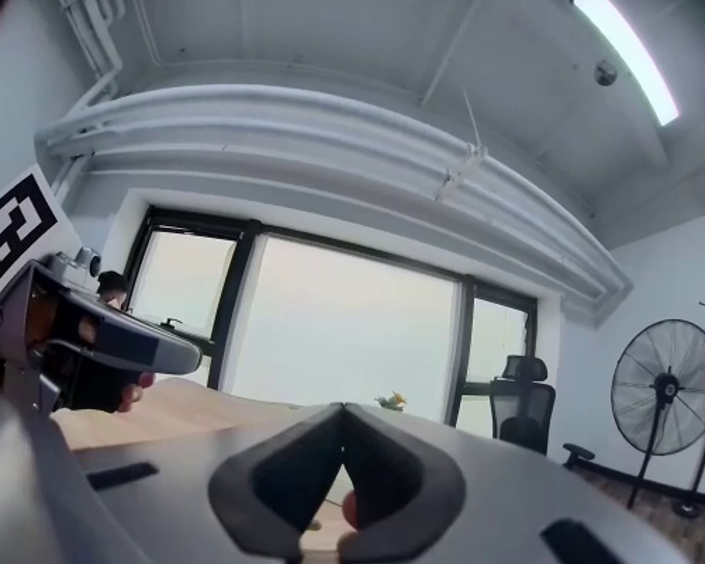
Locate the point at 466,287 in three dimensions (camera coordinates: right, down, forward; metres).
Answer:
(0.939, 0.036, 1.640)

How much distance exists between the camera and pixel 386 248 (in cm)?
151.5

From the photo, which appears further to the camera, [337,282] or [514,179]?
[337,282]

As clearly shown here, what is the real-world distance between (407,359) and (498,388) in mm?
690

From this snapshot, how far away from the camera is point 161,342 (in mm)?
95

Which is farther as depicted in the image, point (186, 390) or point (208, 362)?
point (208, 362)

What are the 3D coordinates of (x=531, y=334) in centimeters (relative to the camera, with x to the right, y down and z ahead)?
(178.7, 48.5, 172.7)

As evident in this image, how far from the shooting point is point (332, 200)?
1266mm

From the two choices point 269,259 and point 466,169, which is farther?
point 269,259

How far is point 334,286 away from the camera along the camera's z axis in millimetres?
1499

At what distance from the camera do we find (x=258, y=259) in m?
1.420

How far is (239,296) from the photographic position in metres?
1.302

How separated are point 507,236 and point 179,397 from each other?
7.363 ft

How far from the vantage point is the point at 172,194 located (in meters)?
1.128

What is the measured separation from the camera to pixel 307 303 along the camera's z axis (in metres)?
1.431

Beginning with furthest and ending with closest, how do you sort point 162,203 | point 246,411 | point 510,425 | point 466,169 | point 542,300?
point 542,300 → point 162,203 → point 510,425 → point 466,169 → point 246,411

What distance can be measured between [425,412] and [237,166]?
2188 millimetres

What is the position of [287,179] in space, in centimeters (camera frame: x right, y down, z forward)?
(-39.6, -64.3, 123.1)

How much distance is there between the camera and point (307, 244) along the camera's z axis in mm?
1512

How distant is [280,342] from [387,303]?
810mm

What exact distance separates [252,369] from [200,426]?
0.755 m

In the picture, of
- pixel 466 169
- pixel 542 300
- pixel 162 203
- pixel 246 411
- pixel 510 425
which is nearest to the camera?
pixel 246 411

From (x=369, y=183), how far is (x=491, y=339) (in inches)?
63.75
